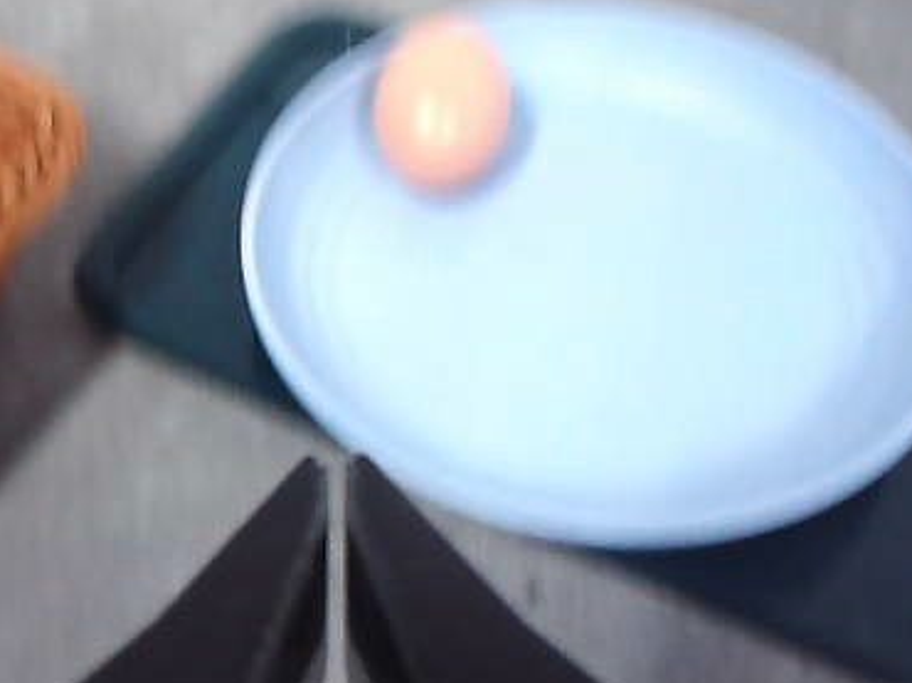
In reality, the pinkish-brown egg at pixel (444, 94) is 0.04 m wide.
